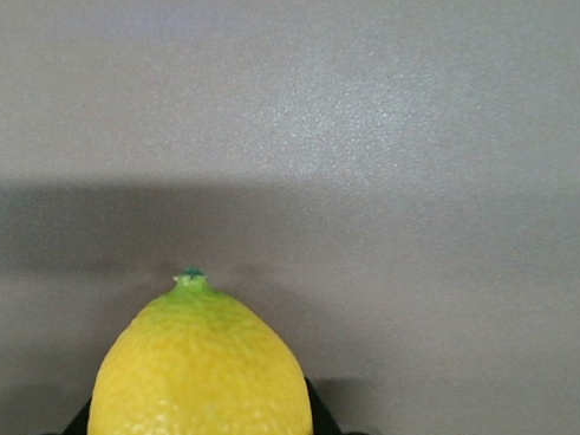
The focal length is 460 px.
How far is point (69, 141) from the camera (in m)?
0.14
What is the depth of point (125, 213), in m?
0.14
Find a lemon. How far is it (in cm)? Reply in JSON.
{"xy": [201, 417], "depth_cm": 10.2}
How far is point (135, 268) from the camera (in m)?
0.15
